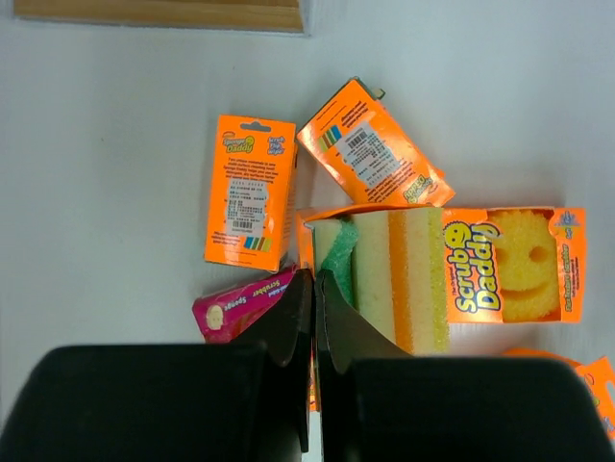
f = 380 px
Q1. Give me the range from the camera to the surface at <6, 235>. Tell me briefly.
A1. Maybe 39.6 cm.

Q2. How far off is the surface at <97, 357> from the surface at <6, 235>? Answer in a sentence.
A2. It's about 47.5 cm.

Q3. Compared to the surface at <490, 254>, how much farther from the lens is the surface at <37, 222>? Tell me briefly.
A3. About 6.3 cm.

